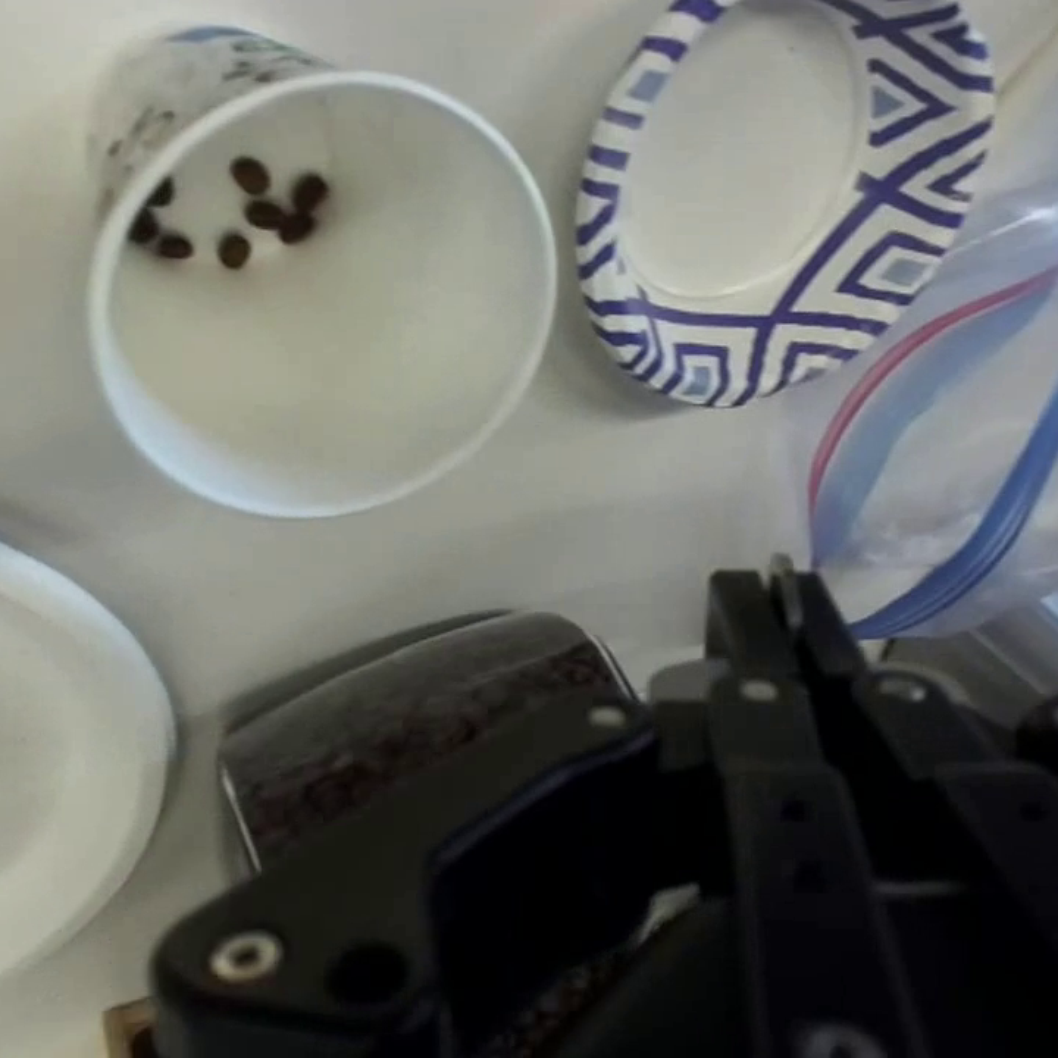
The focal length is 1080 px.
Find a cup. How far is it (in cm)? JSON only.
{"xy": [313, 372], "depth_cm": 26.1}
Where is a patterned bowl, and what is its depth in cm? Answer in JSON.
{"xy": [717, 343], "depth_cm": 37.5}
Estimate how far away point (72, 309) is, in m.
0.289
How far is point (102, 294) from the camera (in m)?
0.181
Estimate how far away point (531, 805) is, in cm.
10.4
